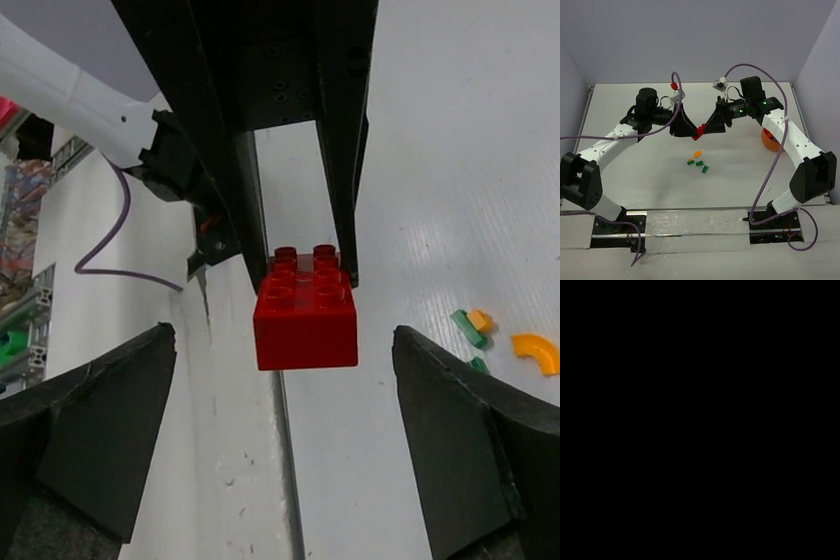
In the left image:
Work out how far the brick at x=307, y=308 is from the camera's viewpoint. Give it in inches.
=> about 5.6 inches
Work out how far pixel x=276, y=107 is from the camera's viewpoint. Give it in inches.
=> about 7.4 inches
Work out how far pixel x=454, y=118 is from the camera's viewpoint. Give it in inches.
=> about 17.3 inches
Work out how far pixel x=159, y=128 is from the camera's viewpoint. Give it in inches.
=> about 19.9 inches
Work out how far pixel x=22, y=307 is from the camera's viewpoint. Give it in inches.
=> about 34.9 inches
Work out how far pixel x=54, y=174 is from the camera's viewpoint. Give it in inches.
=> about 41.9 inches
